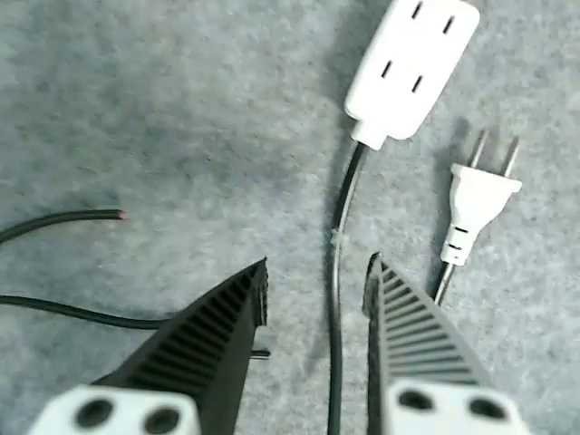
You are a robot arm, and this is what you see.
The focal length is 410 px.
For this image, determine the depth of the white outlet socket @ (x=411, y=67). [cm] 16.7cm
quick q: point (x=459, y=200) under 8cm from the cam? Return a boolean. False
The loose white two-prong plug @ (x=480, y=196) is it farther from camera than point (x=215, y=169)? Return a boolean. False
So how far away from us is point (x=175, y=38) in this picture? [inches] 8.3in
